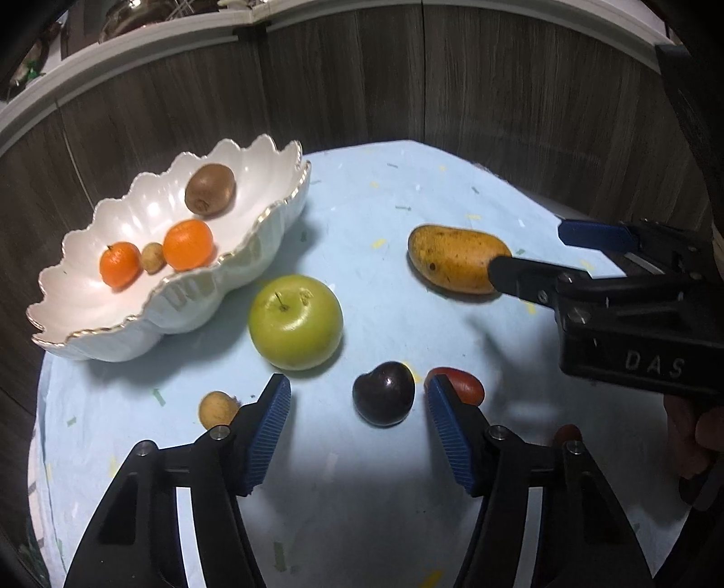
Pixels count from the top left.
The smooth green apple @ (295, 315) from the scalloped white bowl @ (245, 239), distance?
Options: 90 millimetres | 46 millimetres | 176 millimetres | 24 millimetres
46 millimetres
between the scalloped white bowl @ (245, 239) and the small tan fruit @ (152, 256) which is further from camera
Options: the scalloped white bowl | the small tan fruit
the small tan fruit
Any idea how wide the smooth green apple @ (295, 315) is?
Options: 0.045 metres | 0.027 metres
0.045 metres
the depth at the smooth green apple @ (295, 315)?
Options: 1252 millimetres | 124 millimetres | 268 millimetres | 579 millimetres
124 millimetres
